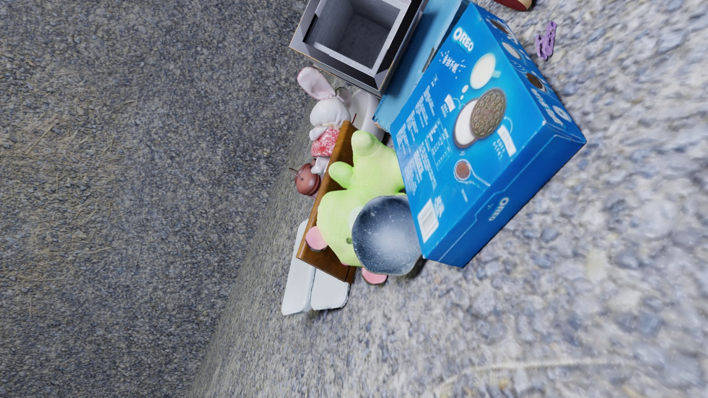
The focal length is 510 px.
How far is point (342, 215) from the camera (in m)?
0.70
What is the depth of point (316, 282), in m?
0.96
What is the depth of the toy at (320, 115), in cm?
97.4
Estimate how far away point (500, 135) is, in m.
0.54
